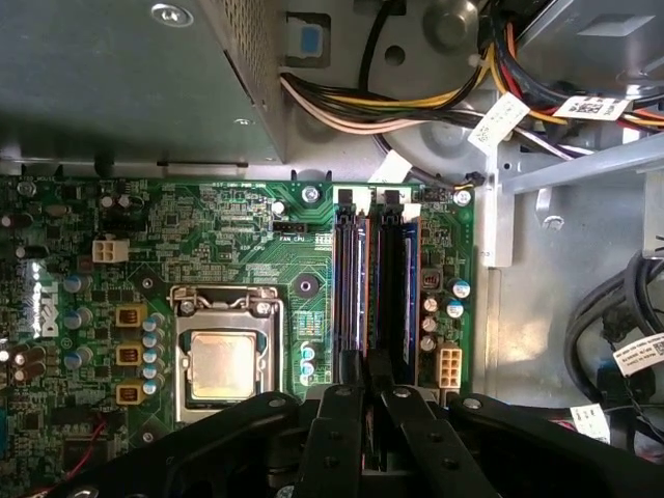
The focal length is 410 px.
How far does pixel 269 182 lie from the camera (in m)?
0.195

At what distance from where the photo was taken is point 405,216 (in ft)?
0.583

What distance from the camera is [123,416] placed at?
0.196 meters

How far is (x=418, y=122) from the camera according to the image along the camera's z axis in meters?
0.201

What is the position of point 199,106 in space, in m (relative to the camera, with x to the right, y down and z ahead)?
(-0.036, -0.040, 0.111)

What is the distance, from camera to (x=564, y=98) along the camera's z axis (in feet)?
0.353

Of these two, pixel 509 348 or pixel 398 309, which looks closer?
pixel 398 309

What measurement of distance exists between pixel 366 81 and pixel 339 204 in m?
0.067

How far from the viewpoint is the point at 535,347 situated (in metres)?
0.219

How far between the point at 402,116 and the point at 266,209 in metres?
0.079

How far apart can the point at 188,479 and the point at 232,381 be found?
11.0 cm

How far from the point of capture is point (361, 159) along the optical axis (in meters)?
0.203

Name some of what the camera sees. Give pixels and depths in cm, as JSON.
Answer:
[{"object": "processor", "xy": [221, 366], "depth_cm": 19.3}, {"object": "ram", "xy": [363, 301], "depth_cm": 17.2}]

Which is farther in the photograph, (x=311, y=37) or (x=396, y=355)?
(x=311, y=37)

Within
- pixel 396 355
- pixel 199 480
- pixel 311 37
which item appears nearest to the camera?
pixel 199 480

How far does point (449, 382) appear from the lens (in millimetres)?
189

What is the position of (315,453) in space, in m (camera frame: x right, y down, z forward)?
(-0.004, 0.041, 0.084)

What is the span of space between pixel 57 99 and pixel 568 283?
23.5 cm
